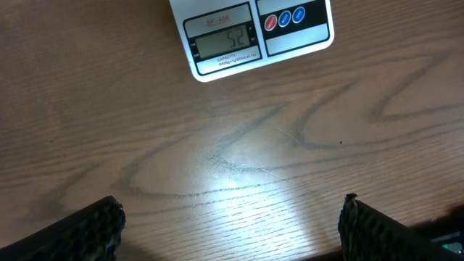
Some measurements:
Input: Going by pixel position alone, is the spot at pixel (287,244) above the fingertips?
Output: No.
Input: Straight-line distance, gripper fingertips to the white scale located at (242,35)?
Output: Looks like 7.4 in.
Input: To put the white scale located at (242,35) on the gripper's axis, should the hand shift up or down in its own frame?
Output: Move the gripper up.
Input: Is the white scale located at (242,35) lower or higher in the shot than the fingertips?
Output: The white scale located at (242,35) is higher in the shot.
